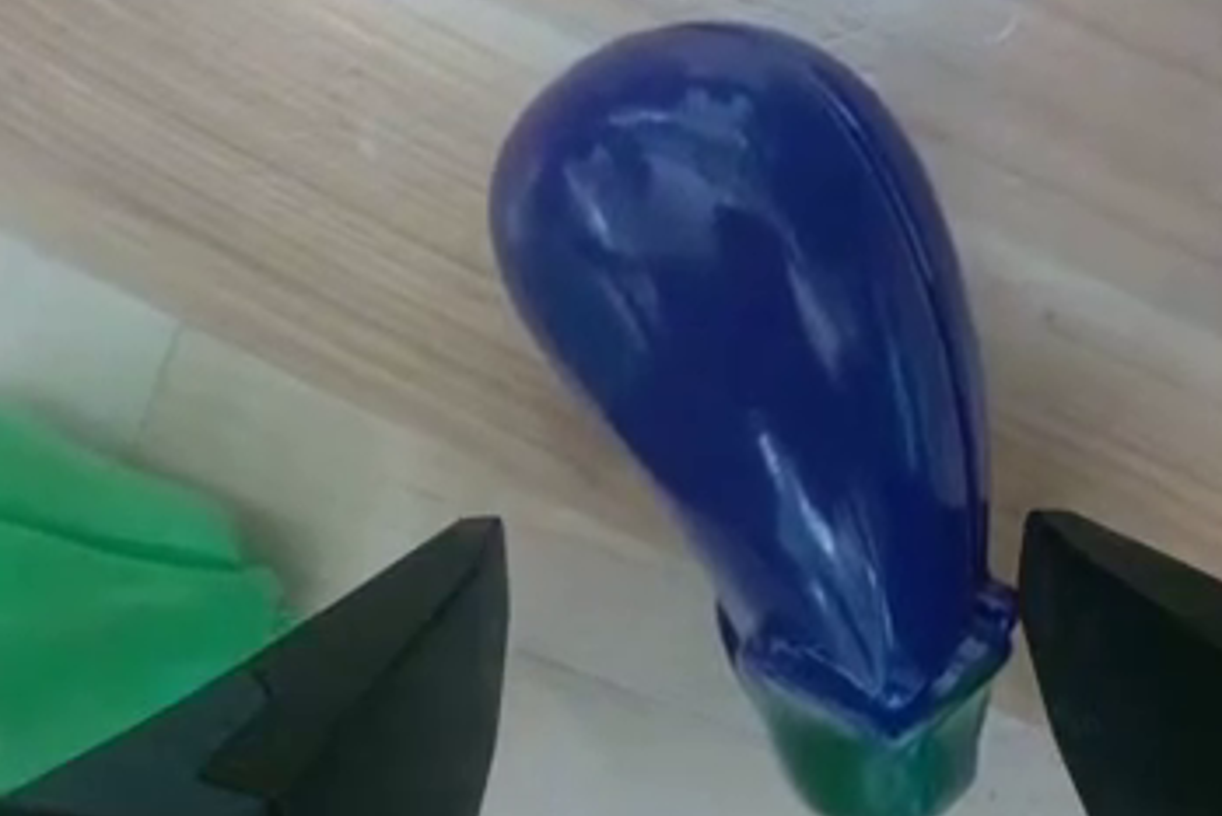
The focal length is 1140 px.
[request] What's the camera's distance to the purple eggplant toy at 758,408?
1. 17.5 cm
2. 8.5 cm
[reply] 2
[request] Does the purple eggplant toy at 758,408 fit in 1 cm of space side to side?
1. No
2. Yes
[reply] 1
